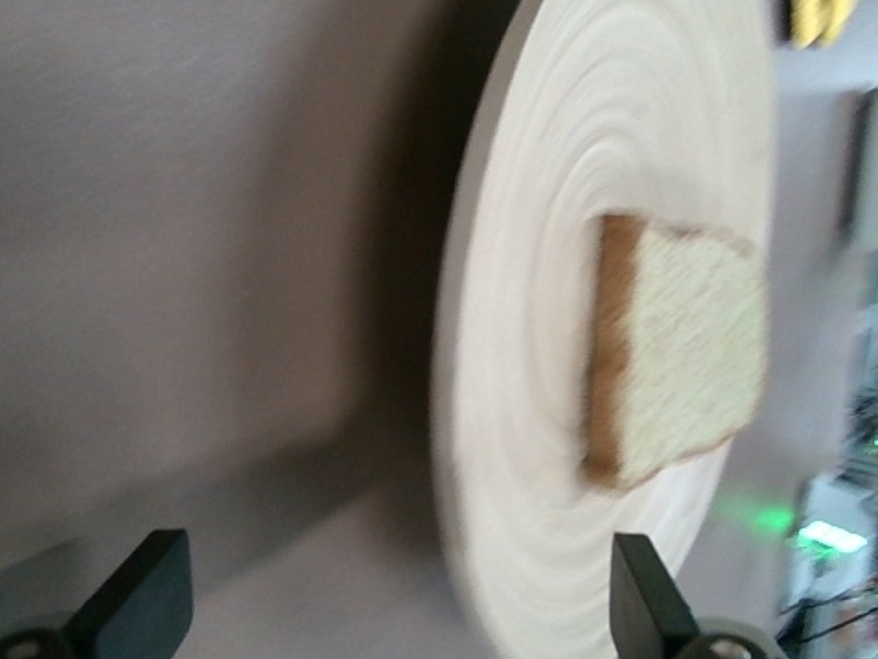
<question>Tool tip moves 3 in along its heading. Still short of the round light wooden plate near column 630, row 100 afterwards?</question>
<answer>Yes</answer>
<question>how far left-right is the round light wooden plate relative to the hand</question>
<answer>Right: 3.4 in</answer>
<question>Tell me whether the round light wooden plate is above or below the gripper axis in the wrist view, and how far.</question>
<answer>Up: 5.3 in</answer>
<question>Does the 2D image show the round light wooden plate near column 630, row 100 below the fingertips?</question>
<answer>No</answer>
